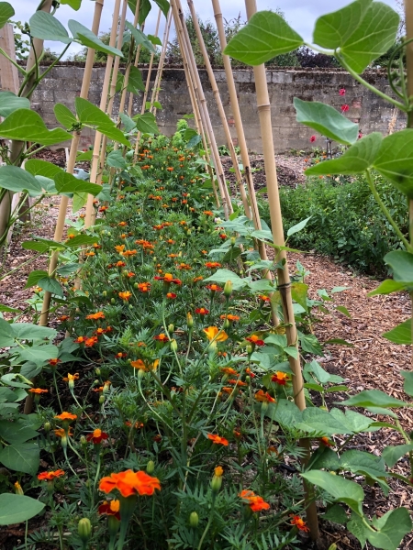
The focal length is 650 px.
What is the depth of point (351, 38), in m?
0.894
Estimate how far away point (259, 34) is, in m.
0.896
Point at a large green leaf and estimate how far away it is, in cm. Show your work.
Location: (263, 39)
Opposite edges: (224, 51), (293, 29)
Size in pixels = √((293 - 224)² + (51 - 29)²) = 72 px
Actual size ≈ 10.0 cm
Distance = focal length · actual size / size in pixels = 650 · 10.0 / 72 = 90.3 cm
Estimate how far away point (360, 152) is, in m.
0.881
